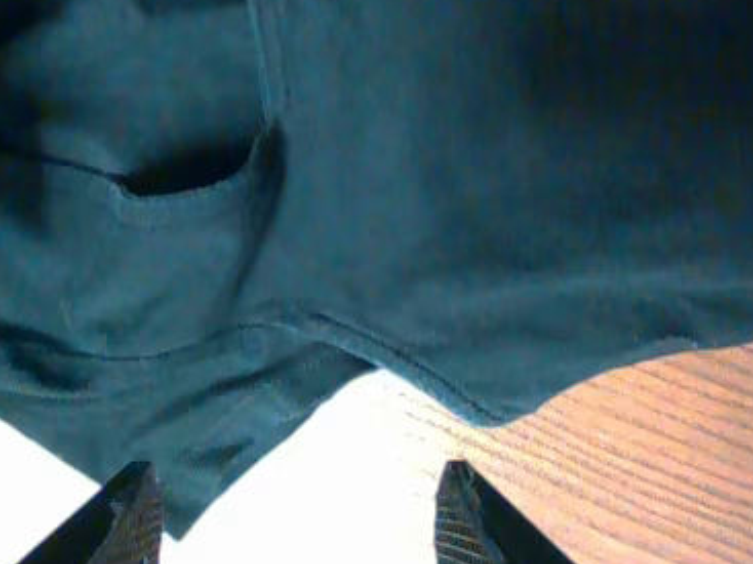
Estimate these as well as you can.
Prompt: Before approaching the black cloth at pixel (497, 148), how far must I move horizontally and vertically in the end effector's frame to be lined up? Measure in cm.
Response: right by 5.2 centimeters, then up by 2.7 centimeters

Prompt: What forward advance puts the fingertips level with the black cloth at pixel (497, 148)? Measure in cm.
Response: about 10.1 centimeters

